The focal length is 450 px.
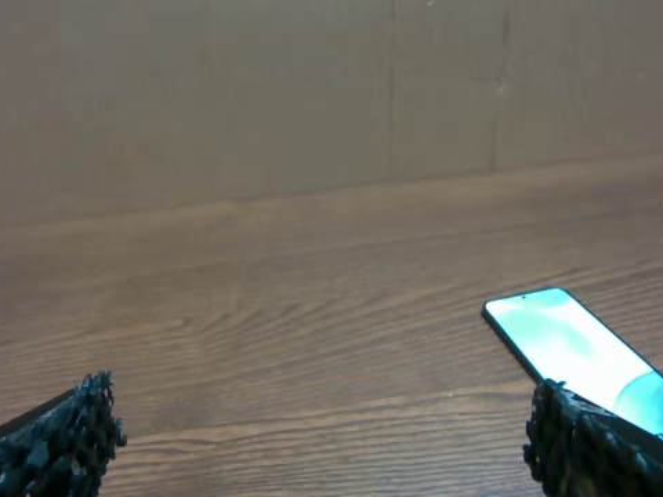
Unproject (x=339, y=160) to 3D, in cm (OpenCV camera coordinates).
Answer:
(1.0, -11.8, 60.3)

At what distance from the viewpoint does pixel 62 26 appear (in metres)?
0.490

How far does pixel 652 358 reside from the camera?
317mm

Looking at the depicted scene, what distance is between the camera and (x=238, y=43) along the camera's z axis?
52.1cm

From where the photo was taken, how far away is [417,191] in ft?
1.948

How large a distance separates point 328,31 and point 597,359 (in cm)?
44.0

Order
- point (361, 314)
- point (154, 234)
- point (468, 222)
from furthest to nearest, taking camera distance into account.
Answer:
point (154, 234) → point (468, 222) → point (361, 314)

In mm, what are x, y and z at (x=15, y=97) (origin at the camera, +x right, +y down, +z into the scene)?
(-370, -178, 518)

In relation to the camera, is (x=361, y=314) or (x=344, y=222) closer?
(x=361, y=314)

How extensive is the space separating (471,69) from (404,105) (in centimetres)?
9.5

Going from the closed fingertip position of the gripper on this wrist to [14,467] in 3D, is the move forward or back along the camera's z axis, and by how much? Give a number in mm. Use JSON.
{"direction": "back", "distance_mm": 28}

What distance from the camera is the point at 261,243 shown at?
1.643ft

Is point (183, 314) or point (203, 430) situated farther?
point (183, 314)

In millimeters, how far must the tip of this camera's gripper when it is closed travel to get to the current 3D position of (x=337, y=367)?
243

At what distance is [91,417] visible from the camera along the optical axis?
8.9 centimetres

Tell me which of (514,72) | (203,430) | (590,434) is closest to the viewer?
(590,434)

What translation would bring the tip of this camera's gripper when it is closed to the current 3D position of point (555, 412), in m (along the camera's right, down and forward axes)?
(0.046, -0.001, -0.006)

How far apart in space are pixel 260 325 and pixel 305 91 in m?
0.314

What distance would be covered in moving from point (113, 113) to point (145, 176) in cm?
8.3

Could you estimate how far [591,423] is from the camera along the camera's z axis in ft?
0.255

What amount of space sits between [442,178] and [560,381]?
14.84 inches

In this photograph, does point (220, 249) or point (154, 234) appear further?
point (154, 234)

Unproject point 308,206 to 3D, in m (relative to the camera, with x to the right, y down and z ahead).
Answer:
(-0.030, -0.054, 0.580)

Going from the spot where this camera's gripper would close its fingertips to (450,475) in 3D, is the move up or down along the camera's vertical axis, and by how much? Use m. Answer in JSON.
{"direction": "down", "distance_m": 0.095}

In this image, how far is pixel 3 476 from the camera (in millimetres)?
65

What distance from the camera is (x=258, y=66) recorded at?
536 millimetres

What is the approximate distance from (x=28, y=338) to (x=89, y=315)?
0.051 metres
